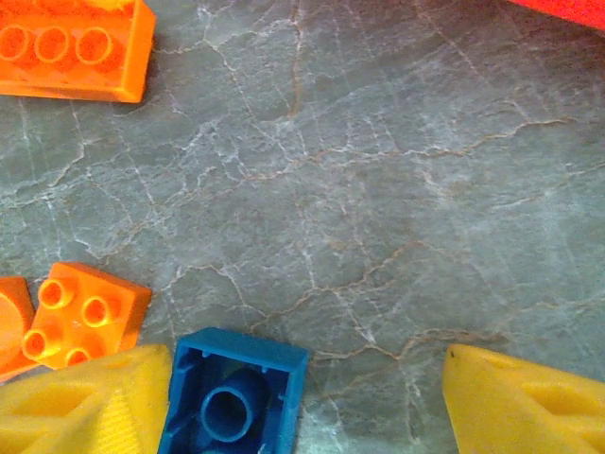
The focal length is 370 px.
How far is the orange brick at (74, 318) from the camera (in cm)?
11.9
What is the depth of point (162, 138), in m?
0.126
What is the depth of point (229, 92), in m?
0.124
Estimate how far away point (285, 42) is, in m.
0.122
